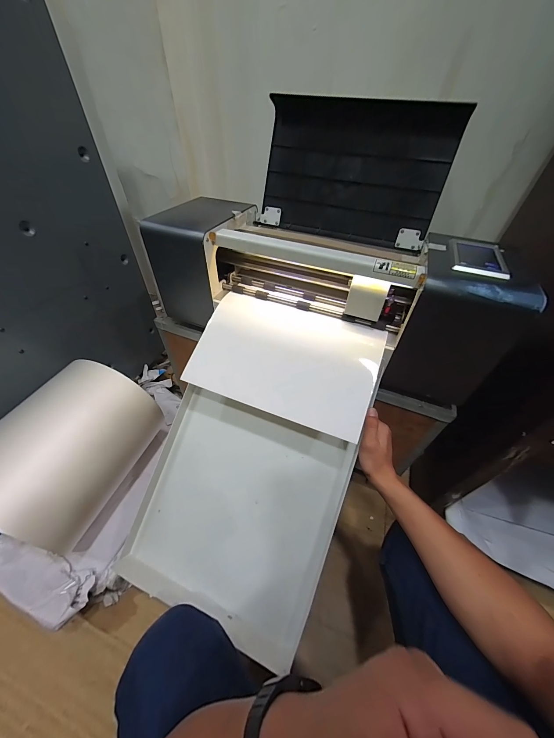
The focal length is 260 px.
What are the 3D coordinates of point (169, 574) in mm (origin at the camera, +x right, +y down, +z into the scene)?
(-201, 383, 492)

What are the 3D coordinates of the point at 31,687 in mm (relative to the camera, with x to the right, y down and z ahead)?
(-484, 628, 520)

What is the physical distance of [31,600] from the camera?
52.4 centimetres

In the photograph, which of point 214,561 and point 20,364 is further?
point 20,364

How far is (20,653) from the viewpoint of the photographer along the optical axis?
1.810 feet

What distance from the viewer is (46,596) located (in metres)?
0.53

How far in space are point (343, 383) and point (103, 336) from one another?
73.5 centimetres

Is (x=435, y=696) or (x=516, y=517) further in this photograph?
(x=516, y=517)

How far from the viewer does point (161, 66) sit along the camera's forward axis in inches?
28.15

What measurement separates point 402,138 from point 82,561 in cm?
107.8

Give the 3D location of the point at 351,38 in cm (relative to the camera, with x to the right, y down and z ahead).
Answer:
(17.6, -78.1, 62.3)

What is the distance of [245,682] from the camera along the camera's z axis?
0.35 m

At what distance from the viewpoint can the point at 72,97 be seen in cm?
57.3

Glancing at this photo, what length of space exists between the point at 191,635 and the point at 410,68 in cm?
121.1

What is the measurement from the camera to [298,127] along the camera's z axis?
0.53 metres

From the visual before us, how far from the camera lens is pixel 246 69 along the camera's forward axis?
2.436 feet

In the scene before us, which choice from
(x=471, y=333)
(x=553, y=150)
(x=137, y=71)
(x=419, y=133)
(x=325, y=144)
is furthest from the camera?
(x=137, y=71)

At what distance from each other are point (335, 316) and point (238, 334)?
7.31 inches

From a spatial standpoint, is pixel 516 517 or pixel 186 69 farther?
pixel 186 69

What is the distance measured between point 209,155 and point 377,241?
734 mm

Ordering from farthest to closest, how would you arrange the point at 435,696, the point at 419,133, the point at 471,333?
the point at 419,133, the point at 471,333, the point at 435,696

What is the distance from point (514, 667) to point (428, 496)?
48.2 centimetres

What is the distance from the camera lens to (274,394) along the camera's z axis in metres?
0.49
